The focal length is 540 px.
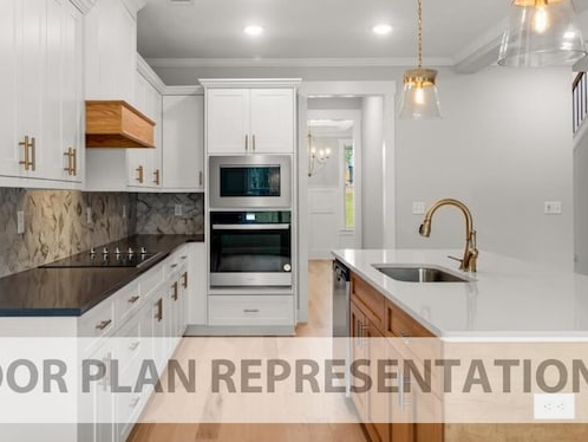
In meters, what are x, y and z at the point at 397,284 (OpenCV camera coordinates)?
(0.44, 0.27, 2.36)

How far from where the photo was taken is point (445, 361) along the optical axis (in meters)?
1.62

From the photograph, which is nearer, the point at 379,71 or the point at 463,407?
the point at 463,407

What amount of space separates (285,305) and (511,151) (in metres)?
2.73

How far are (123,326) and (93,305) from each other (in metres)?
0.53

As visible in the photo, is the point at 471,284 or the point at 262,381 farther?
the point at 262,381

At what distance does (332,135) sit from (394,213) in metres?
5.30

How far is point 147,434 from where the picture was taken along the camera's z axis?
2.89 metres

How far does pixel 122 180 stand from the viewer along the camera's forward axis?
316 cm

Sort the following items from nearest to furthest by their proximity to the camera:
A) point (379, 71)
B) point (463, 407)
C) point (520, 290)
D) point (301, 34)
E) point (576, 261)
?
point (463, 407) < point (520, 290) < point (301, 34) < point (379, 71) < point (576, 261)

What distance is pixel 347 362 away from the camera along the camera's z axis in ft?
10.7

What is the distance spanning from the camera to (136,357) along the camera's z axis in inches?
107

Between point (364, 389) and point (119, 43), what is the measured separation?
7.91 ft

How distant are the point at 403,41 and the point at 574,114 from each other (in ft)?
14.1

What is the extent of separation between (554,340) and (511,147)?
4211 millimetres

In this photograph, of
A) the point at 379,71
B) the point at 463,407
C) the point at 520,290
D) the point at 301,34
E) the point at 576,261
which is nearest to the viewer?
the point at 463,407

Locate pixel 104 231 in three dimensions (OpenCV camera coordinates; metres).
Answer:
(-1.49, 0.08, 4.15)

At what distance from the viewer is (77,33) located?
107 inches

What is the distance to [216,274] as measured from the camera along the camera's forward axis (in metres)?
4.80

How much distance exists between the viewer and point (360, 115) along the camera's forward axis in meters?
7.47

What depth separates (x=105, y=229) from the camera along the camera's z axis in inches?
165

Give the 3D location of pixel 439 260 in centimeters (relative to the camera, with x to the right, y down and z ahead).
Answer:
(85, 23, 324)
